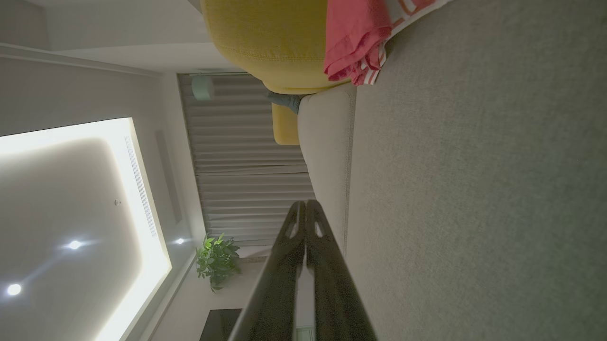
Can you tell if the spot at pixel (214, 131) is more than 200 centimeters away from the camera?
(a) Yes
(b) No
a
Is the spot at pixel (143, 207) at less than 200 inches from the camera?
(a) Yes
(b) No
a
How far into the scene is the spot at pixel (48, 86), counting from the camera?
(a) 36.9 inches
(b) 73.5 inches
b
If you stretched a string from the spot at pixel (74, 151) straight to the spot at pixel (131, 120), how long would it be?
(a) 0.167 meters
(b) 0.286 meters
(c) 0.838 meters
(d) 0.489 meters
c
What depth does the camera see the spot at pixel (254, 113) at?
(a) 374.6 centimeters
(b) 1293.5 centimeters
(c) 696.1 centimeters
a
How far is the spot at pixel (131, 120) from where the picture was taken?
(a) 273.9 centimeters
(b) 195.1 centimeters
a
